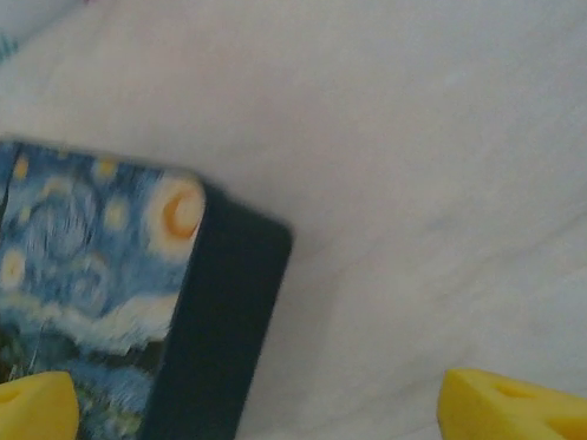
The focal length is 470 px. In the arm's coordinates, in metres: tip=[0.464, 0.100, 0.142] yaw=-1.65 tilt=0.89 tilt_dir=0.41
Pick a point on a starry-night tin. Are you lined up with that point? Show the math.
Starry-night tin: at (110, 270)
Going straight down, the gripper lands at: (405, 376)
Gap right in the image ~ -0.101 m
Gap up in the image ~ 0.045 m
Image right, in the arm's axes = (cos(yaw), sin(yaw)) = (cos(-1.65), sin(-1.65)) = (-0.079, -0.997)
Image up, in the arm's axes = (-sin(yaw), cos(yaw)) = (0.997, -0.079)
Move = gap right * image right + gap up * image up = -0.101 * (-0.079, -0.997) + 0.045 * (0.997, -0.079) = (0.053, 0.097) m
New position = tip + move = (0.464, 0.100) + (0.053, 0.097) = (0.517, 0.197) m
Distance to move = sqrt(0.053**2 + 0.097**2) = 0.111 m
Lined up (within 0.02 m)? 0.111 >= 0.02, so no
